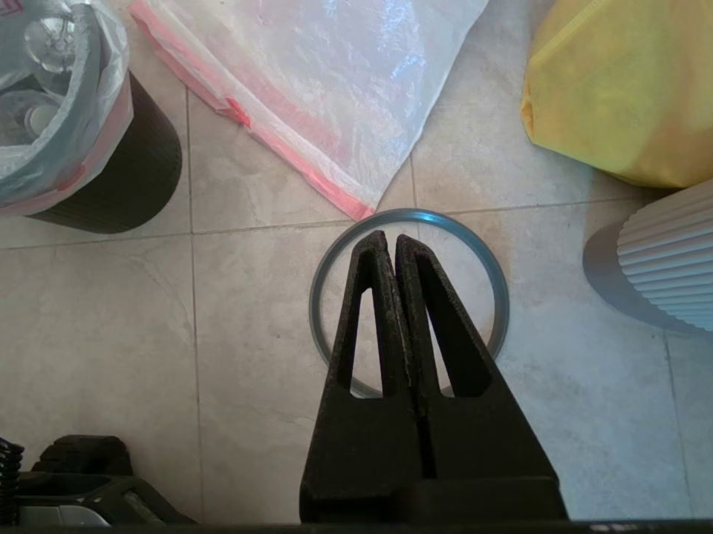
| estimated depth of point (708, 474) | 58.8 centimeters |
| estimated depth of point (163, 322) | 62.6 centimeters |
| point (163, 322) / point (41, 364) distance | 17.4 centimeters |
| depth at point (521, 371) | 60.8 centimeters |
| straight-line distance point (708, 474) to point (304, 193) | 63.5 centimeters |
| point (41, 364) depth from viewpoint | 62.1 centimeters |
